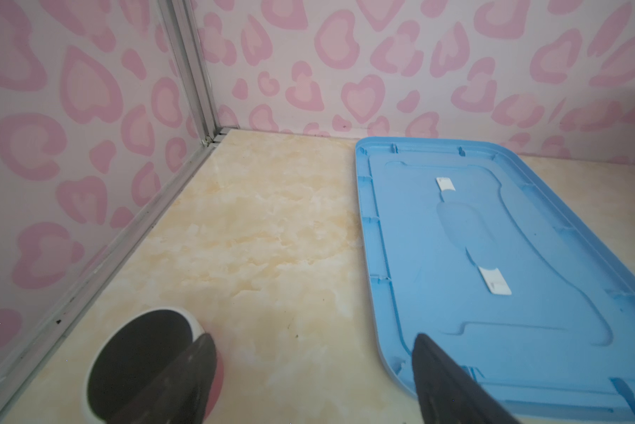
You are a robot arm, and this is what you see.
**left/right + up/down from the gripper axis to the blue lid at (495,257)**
Move 193 millimeters right and 62 millimeters down.

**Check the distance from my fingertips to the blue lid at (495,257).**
About 243 millimeters straight-line.

